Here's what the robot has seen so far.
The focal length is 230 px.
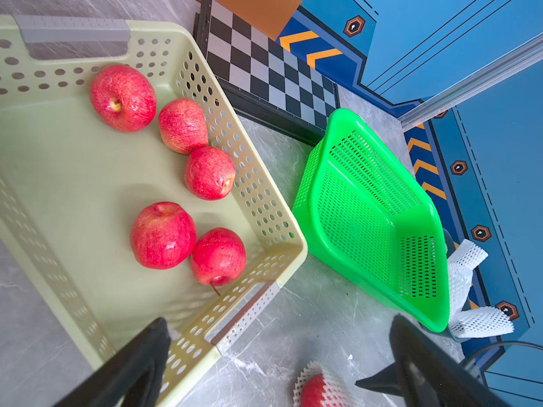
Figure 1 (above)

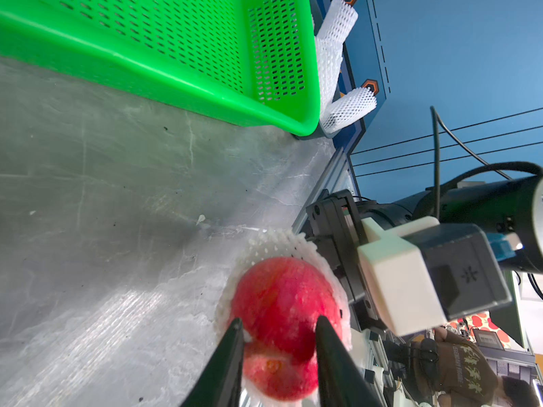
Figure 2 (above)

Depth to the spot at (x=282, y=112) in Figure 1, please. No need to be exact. approximately 15 in
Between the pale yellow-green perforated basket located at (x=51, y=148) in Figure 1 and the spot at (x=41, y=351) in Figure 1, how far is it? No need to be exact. approximately 7 in
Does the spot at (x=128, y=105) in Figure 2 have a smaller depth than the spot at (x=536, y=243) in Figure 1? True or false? true
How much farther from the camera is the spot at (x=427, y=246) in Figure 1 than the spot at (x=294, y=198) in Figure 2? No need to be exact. 3 in
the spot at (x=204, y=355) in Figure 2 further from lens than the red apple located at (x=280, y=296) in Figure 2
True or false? true
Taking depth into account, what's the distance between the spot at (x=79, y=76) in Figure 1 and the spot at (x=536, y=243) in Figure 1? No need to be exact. approximately 37 in
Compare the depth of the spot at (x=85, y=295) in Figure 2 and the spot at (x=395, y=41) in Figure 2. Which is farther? the spot at (x=395, y=41) in Figure 2
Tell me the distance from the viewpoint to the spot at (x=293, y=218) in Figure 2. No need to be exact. approximately 16 in
